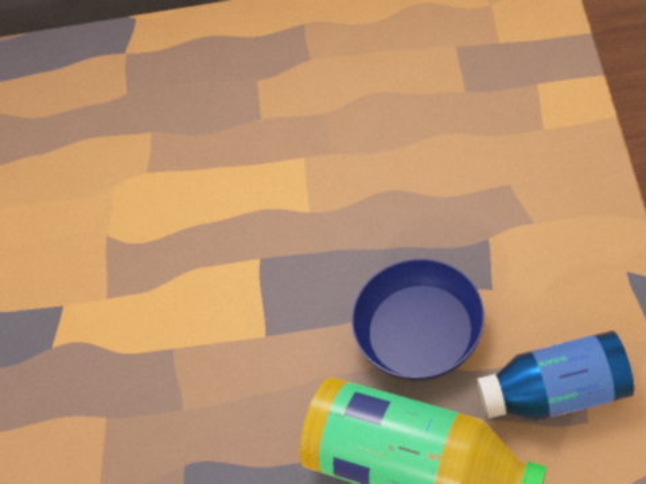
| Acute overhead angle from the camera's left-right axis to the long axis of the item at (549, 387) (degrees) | 10 |
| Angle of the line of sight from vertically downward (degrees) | 34 |
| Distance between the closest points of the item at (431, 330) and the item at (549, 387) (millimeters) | 19 |
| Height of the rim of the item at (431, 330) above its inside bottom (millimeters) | 25 |
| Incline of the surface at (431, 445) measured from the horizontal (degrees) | 6 |
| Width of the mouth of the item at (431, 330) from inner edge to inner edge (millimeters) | 102 |
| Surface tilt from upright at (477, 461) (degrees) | 57 |
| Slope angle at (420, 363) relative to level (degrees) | 0 |
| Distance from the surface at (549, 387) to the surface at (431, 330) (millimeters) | 121 |
